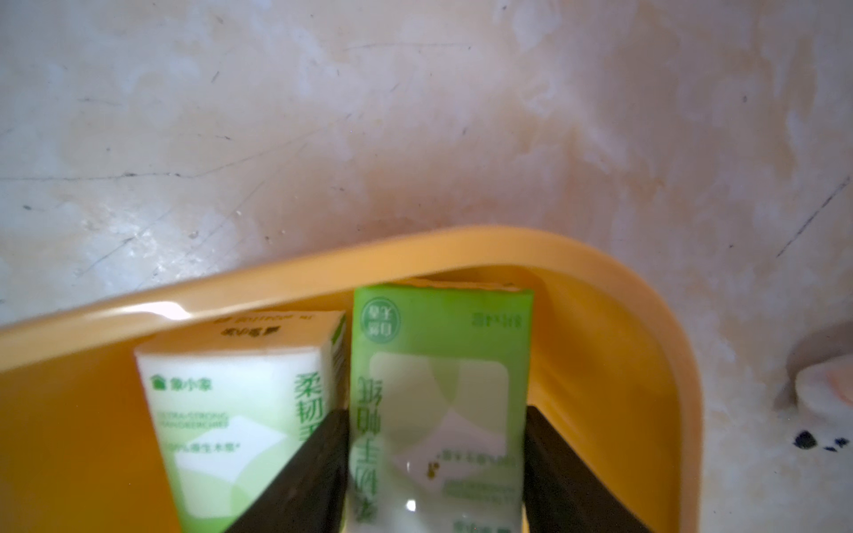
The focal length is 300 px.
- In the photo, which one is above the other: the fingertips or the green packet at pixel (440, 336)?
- The green packet at pixel (440, 336)
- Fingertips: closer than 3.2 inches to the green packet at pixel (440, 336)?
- Yes
